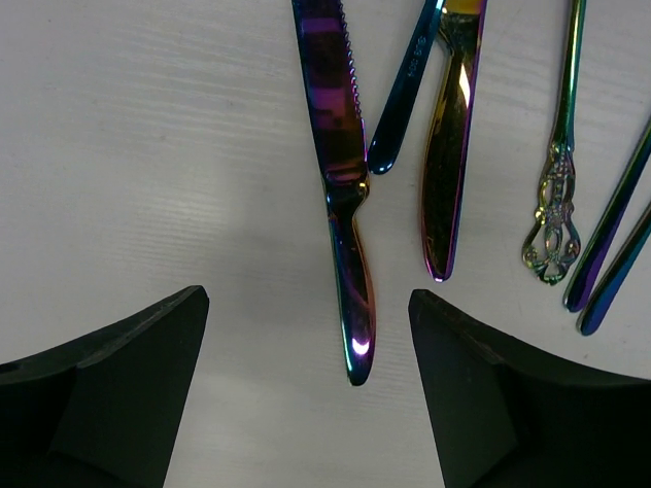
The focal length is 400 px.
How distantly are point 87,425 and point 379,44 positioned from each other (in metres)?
0.144

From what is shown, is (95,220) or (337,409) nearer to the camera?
(95,220)

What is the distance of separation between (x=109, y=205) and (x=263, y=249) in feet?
0.222

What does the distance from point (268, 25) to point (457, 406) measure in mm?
137

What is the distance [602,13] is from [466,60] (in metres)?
0.050

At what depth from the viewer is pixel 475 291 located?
191mm

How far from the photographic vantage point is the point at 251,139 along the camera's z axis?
0.160 meters

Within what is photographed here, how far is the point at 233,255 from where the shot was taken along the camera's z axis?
18.1 cm

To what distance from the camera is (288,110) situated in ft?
0.511

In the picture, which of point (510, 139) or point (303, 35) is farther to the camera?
point (510, 139)

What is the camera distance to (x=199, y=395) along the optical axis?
216 millimetres

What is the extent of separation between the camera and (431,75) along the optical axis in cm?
15.2

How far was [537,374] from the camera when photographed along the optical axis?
2.75 inches

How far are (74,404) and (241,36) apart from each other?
0.128 meters

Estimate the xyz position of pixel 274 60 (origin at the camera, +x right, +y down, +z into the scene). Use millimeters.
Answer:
(-19, -68, 148)

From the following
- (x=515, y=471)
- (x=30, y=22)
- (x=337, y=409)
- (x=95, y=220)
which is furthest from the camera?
(x=337, y=409)

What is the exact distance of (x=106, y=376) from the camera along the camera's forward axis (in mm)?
80

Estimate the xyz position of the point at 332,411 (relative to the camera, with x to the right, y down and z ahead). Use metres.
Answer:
(0.004, 0.093, 0.222)

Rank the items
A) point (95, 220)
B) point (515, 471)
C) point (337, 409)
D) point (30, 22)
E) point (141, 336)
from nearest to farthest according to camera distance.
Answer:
1. point (515, 471)
2. point (141, 336)
3. point (30, 22)
4. point (95, 220)
5. point (337, 409)

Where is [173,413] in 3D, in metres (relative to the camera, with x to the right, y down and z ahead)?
(-0.045, 0.050, 0.116)

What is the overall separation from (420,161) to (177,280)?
0.121 metres

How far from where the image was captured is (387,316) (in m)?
0.196
